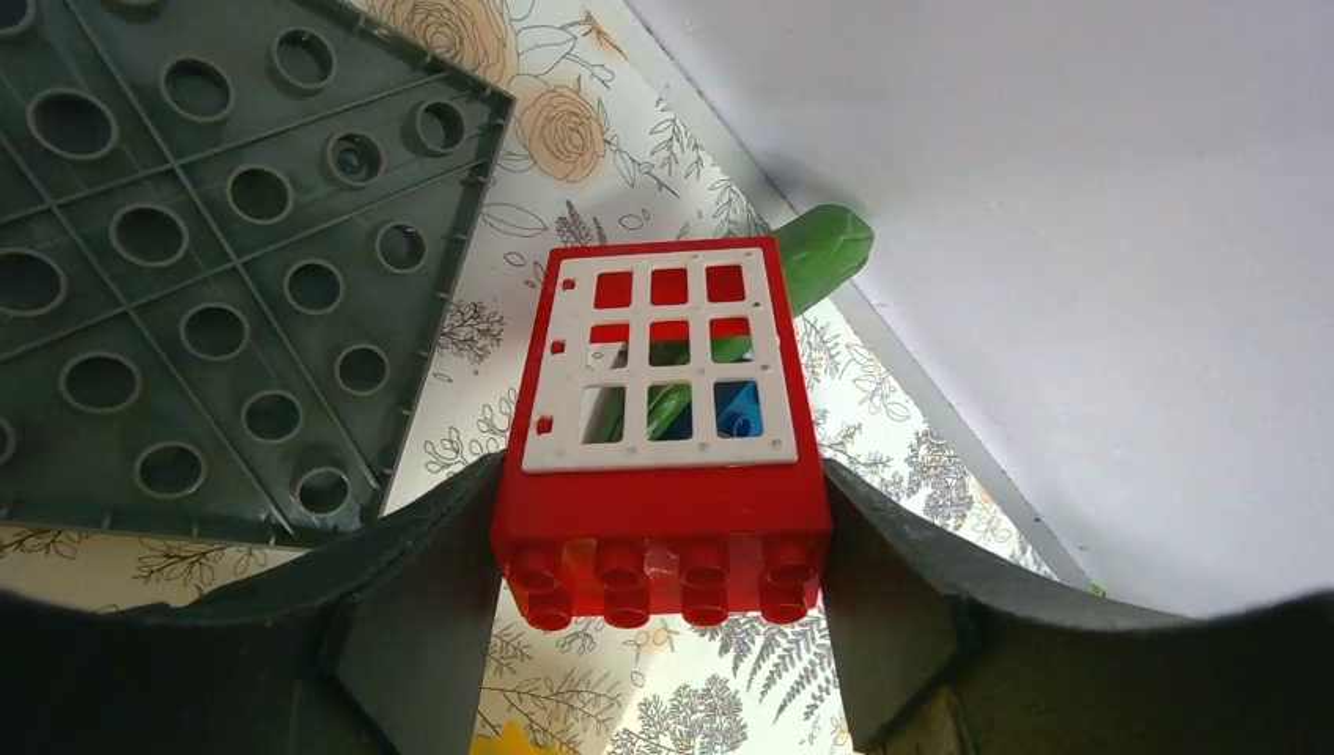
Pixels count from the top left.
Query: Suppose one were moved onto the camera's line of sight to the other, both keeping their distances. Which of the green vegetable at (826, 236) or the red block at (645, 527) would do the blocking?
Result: the red block
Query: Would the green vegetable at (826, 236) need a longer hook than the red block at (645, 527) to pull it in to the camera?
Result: yes
